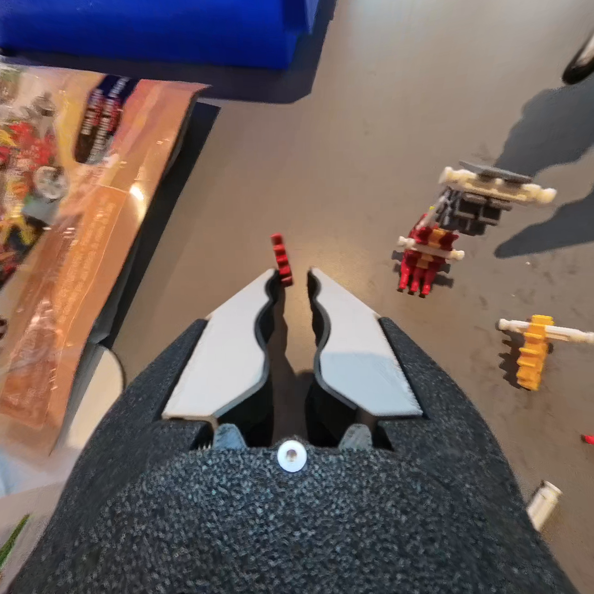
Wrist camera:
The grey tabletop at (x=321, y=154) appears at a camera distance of 17 centimeters.
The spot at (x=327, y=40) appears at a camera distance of 18 centimeters.
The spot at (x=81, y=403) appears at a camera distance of 15 centimeters.
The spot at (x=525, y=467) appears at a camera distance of 13 centimeters.
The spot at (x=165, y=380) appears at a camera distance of 7 centimeters.
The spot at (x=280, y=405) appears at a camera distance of 14 centimeters.
